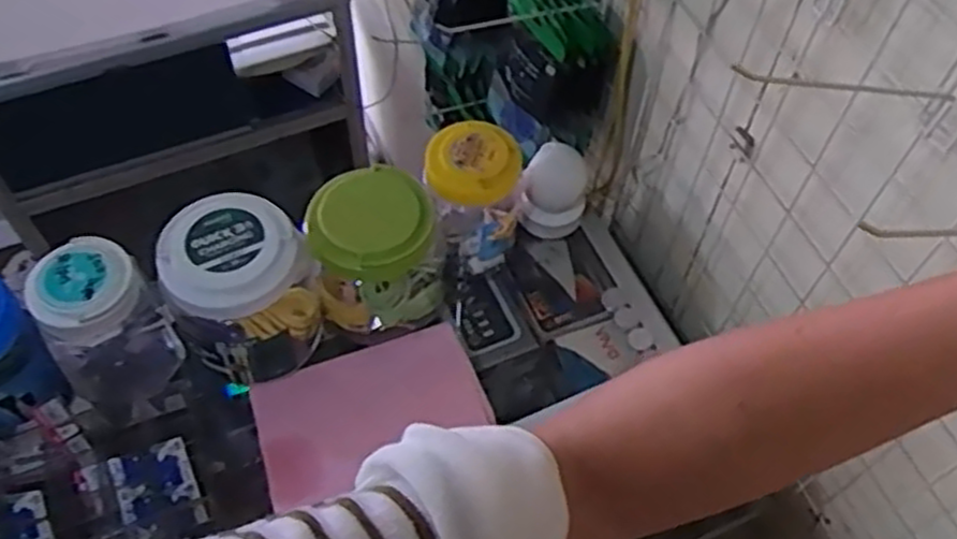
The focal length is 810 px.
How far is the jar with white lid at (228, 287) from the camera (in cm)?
77.0
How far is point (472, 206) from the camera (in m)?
0.81
